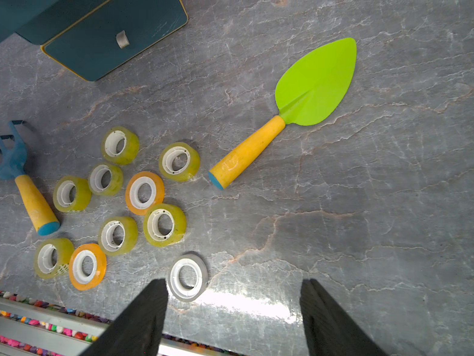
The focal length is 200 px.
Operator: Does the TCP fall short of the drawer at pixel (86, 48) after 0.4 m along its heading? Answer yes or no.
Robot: No.
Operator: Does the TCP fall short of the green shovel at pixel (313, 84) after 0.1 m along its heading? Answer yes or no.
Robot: Yes.
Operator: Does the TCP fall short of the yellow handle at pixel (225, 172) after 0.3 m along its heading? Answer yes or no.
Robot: No.
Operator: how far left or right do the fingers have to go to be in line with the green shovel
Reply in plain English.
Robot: 0.09 m to the right to line up with the green shovel.
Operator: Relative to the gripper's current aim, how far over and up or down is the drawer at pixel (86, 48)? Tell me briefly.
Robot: Roughly 0.20 m to the left and 0.11 m up.
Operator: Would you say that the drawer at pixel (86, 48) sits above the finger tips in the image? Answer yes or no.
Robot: Yes.
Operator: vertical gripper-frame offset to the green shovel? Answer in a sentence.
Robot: That's 0.07 m up, gripper frame.
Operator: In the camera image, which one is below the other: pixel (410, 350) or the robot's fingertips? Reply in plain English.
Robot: Pixel (410, 350) appears below the robot's fingertips in the camera image.
